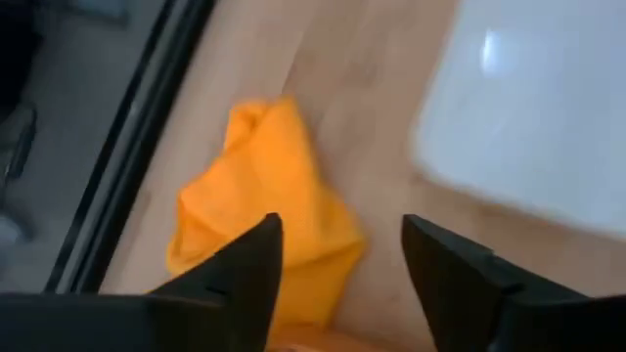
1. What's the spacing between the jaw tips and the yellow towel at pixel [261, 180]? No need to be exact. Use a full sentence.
The distance separating the yellow towel from the fingertips is 146 millimeters.
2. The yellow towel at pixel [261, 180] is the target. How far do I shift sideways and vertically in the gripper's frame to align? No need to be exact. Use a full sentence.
Aligning the claw with the yellow towel at pixel [261, 180] in the end effector's frame takes 52 millimeters to the left and 29 millimeters down.
